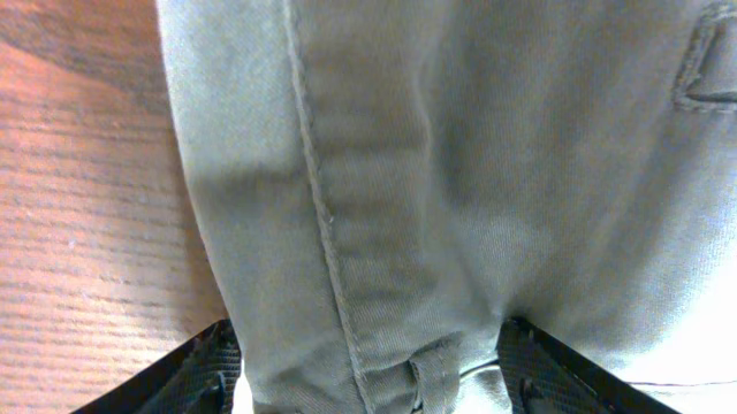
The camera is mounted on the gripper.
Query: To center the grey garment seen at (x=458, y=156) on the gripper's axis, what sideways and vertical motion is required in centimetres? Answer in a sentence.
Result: The in-plane displacement between the gripper axis and the grey garment amounts to 1.9 centimetres to the right and 4.7 centimetres up.
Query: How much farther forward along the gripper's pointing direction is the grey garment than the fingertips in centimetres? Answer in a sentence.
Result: Along where the gripper points, the separation between its tips and the grey garment is 0.5 centimetres.
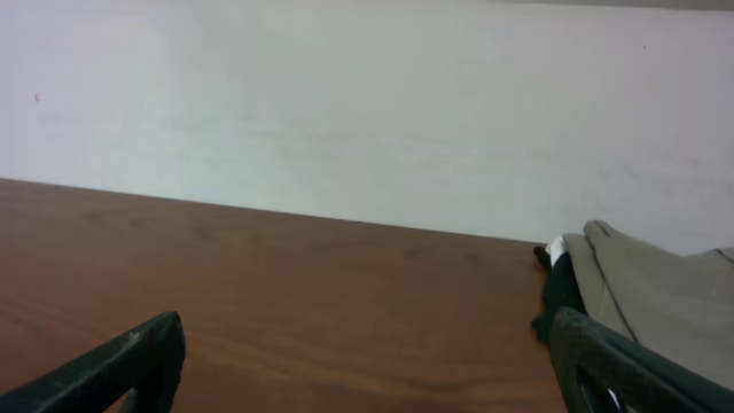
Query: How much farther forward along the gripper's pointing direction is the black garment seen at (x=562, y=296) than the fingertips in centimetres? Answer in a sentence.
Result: Along where the gripper points, the separation between its tips and the black garment seen at (x=562, y=296) is 29.0 centimetres.
